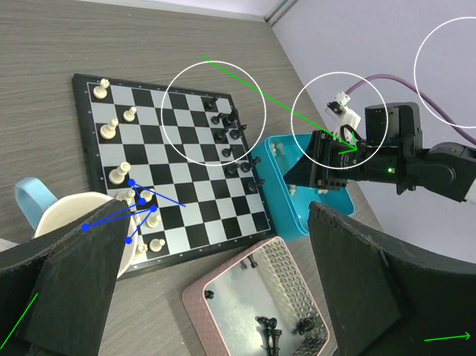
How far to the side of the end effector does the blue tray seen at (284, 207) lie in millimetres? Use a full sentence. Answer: The lateral offset of the blue tray seen at (284, 207) from the gripper fingertips is 105 mm right.
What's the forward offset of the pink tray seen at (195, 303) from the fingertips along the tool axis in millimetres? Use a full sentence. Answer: Along the gripper's pointing direction, the pink tray seen at (195, 303) lies ahead of the fingertips by 33 mm.
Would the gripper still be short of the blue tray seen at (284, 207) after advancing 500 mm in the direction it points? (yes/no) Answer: No
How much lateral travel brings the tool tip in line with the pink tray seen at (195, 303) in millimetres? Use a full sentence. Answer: The side-to-side move that centers the gripper on the pink tray seen at (195, 303) is 33 mm left.
